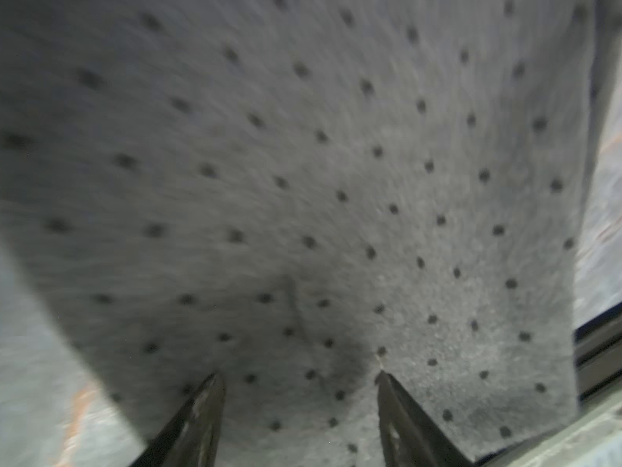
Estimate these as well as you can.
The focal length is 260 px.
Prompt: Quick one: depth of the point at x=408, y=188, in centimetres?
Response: approximately 10.7 cm

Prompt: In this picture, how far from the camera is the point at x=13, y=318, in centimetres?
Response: approximately 9.3 cm

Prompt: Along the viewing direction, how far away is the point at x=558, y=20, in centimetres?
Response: approximately 10.7 cm

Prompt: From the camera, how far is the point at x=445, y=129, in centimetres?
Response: approximately 10.6 cm

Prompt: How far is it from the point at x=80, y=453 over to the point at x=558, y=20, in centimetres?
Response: approximately 26.2 cm

